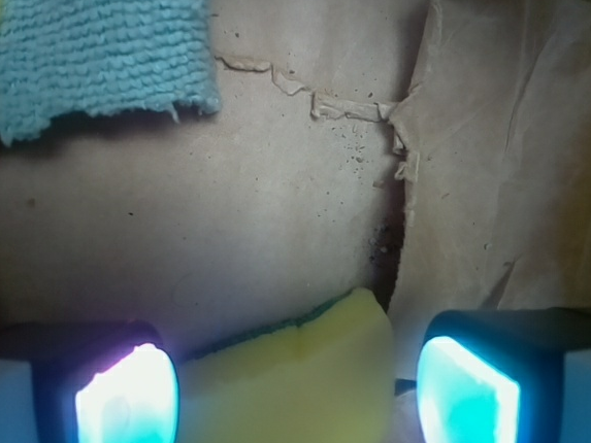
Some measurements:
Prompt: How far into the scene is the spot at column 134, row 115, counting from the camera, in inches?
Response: 2.9 inches

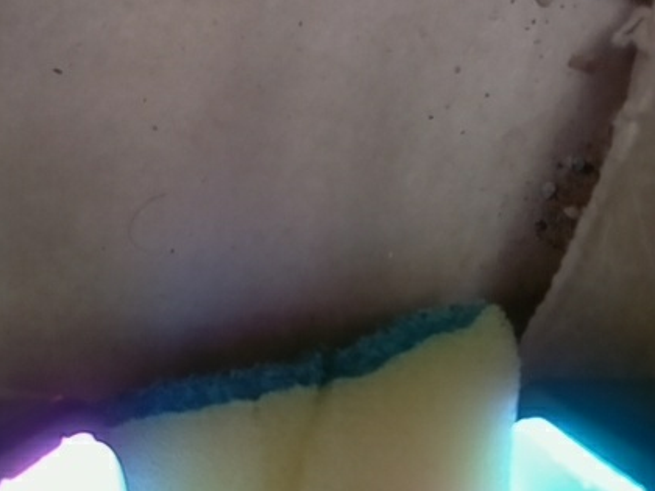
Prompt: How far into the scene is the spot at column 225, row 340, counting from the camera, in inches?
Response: 3.1 inches

